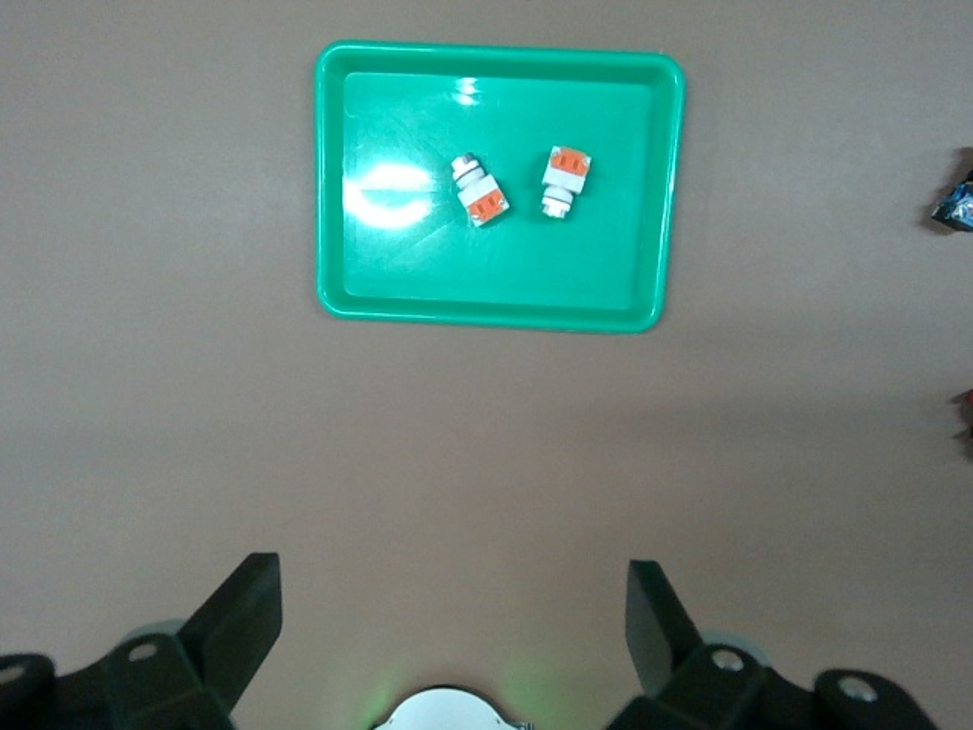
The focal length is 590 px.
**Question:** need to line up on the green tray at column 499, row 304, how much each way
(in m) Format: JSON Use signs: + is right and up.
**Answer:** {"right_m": 0.018, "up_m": 0.091}

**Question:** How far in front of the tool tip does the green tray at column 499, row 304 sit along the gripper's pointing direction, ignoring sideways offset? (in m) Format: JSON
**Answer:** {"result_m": 0.439}

